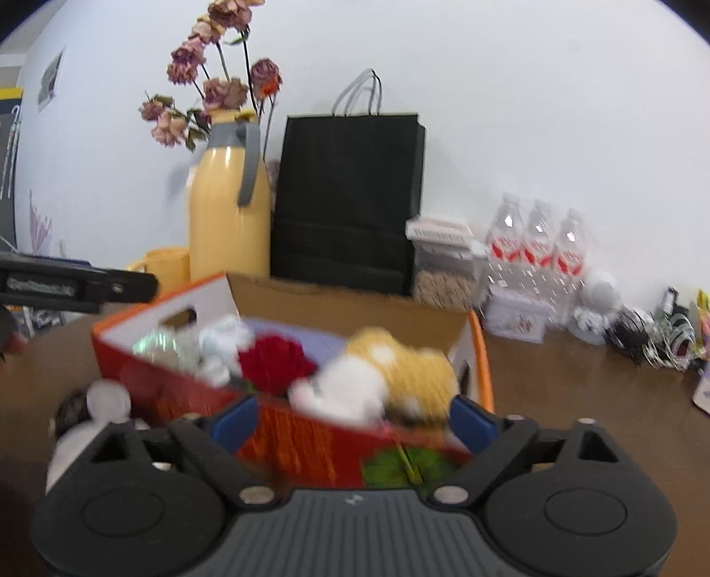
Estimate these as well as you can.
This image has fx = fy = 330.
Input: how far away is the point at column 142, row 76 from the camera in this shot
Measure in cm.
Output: Close to 68.0 cm.
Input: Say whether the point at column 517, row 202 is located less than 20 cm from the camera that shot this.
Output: nope
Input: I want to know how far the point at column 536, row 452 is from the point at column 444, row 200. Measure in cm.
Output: Estimated: 58.1 cm.
